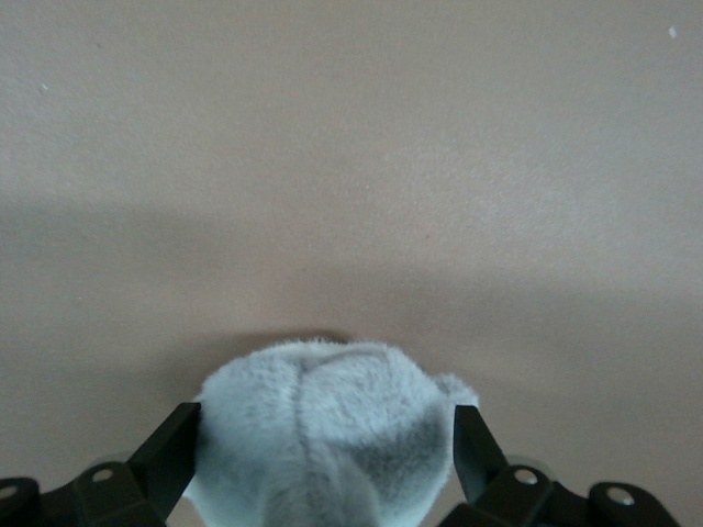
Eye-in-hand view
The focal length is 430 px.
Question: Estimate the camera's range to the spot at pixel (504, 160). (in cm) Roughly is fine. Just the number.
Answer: 19

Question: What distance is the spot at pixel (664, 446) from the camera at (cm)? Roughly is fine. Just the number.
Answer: 22

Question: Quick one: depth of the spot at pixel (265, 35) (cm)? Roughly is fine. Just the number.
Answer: 16

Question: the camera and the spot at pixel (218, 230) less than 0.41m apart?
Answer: Yes

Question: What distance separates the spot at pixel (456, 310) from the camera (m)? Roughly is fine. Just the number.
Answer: 0.19

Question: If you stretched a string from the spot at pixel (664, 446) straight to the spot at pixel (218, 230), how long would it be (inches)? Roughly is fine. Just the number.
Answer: 10

